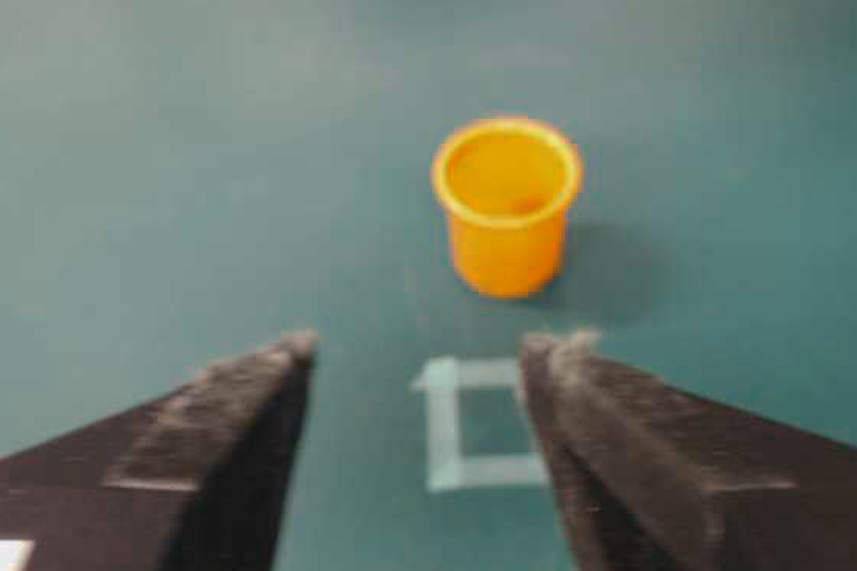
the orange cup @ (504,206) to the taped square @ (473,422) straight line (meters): 0.10
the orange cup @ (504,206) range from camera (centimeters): 45
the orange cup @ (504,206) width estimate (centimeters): 6
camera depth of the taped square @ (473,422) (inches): 16
